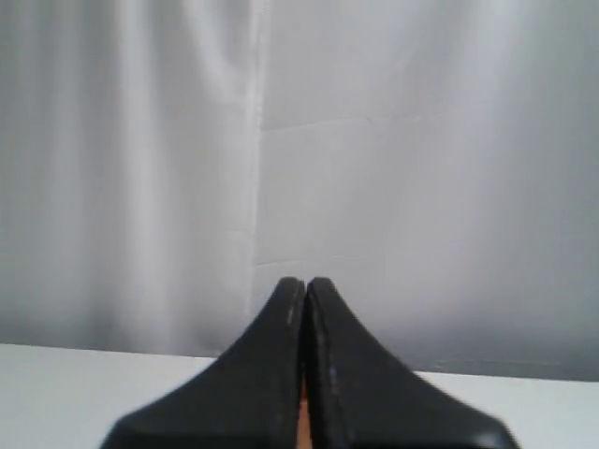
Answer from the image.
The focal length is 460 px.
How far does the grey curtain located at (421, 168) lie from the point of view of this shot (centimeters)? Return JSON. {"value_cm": 77.2}
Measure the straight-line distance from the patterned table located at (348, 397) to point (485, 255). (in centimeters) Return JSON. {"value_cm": null}
